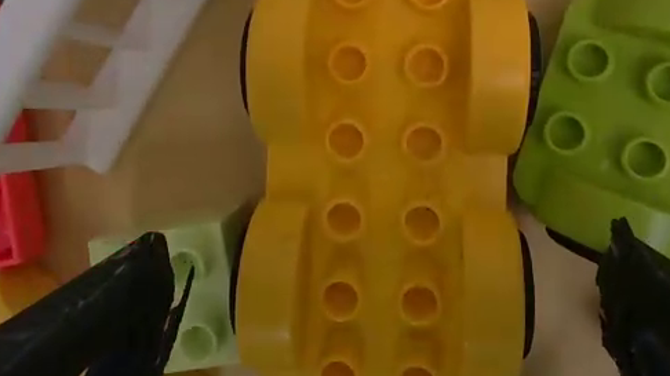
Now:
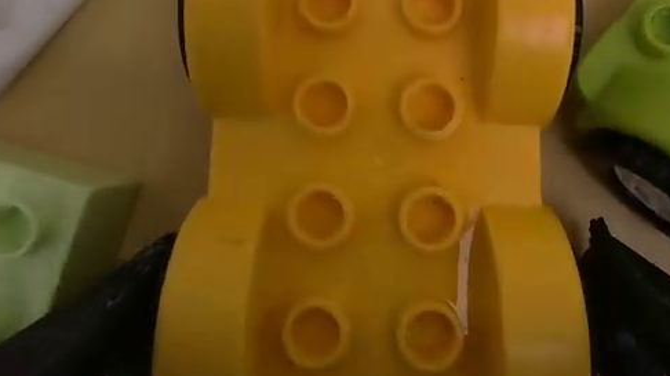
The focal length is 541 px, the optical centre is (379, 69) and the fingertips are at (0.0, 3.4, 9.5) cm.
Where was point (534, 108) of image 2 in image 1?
[501, 141]
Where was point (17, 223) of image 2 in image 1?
[190, 260]
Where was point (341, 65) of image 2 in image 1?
[358, 111]
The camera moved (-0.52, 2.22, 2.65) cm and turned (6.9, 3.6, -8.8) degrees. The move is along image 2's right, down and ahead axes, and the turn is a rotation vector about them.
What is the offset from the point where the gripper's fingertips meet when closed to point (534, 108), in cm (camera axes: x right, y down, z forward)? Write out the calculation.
Same point in image 1: (501, 141)
Lens distortion: small
With the camera's turn undone = (501, 141) rotated by (-6.9, -3.6, 8.8) degrees = (451, 223)
Parallax in y = 223 − 108 = 115 px
Pixels from centre = 223 − 69 = 154 px
Depth = (focal length × move down − pixels from centre × move ahead) / parallax = (541 × 2.22 − 154 × 2.65) / 115 = (1201.02 − 408.1) / 115 = 792.92 / 115 = 6.9 cm
Right of the camera = (x − centre x) × depth / focal length = (534 − 379) × 6.9 / 541 = 2.0 cm
Down from the camera = (y − centre y) × depth / focal length = (108 − 69) × 6.9 / 541 = 0.5 cm
From the fingertips = (right, down, depth) − fingertips = (2.0, 0.5, 6.9) − (0.0, 3.4, 9.5) = (2.0, -2.9, -2.6) cm
Is that point where the fingertips would close? no
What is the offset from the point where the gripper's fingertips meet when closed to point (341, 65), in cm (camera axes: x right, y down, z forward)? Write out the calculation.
Same point in image 1: (358, 111)
Lens distortion: small
With the camera's turn undone = (358, 111) rotated by (-6.9, -3.6, 8.8) degrees = (312, 171)
Parallax in y = 171 − 65 = 106 px
Pixels from centre = 171 − 69 = 102 px
Depth = (focal length × move down − pixels from centre × move ahead) / parallax = (541 × 2.22 − 102 × 2.65) / 106 = (1201.02 − 270.3) / 106 = 930.72 / 106 = 8.8 cm
Right of the camera = (x − centre x) × depth / focal length = (341 − 379) × 8.8 / 541 = -0.6 cm
Down from the camera = (y − centre y) × depth / focal length = (65 − 69) × 8.8 / 541 = -0.1 cm
From the fingertips = (right, down, depth) − fingertips = (-0.6, -0.1, 8.8) − (0.0, 3.4, 9.5) = (-0.6, -3.5, -0.7) cm
Is that point where the fingertips would close? no
